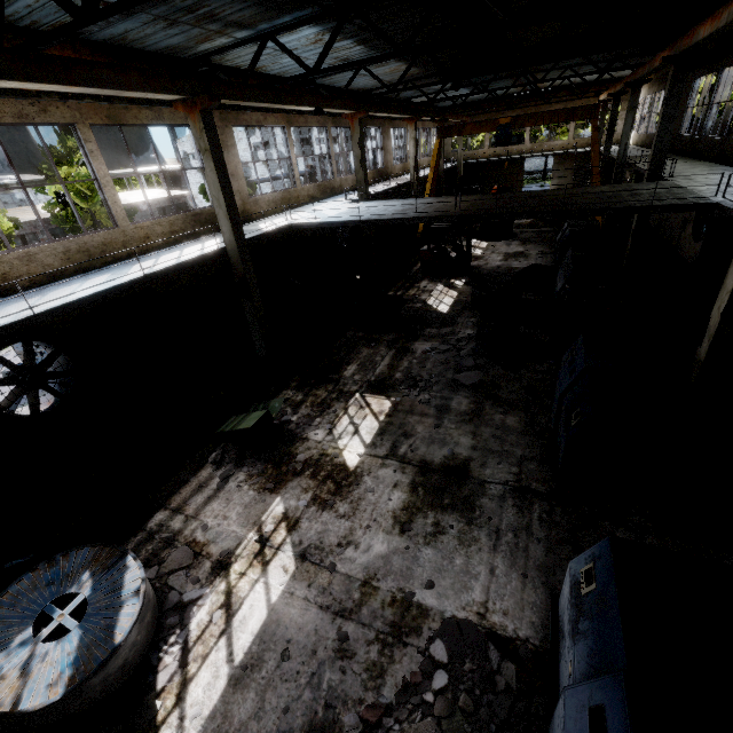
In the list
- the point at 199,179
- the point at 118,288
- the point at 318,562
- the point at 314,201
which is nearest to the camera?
the point at 318,562

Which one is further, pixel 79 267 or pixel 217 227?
pixel 217 227

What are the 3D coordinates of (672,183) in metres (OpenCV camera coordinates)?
(10.38, -6.19, 12.41)

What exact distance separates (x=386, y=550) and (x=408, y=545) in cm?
40

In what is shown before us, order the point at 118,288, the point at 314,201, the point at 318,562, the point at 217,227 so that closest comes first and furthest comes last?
1. the point at 318,562
2. the point at 118,288
3. the point at 217,227
4. the point at 314,201

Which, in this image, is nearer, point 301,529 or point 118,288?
point 301,529

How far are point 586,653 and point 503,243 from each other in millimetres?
24001

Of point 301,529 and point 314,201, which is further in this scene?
point 314,201

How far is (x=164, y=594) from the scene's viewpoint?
6.25m

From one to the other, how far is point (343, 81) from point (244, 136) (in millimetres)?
39178

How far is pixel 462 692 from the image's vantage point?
15.2 ft

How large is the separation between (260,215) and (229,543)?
1397 centimetres

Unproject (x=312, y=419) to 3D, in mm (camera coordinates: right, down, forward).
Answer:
(-1486, 1454, 10008)

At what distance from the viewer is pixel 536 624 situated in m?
5.27

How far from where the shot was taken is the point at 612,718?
3.17 m

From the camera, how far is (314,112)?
11.5m

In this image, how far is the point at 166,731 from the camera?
471cm

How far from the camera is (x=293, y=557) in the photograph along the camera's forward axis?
659cm

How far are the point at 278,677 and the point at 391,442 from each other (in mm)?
4882

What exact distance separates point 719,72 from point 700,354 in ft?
58.3

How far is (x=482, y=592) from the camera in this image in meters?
5.73

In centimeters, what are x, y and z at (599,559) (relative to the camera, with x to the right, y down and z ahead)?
(282, 233, 443)

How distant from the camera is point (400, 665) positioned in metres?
5.03
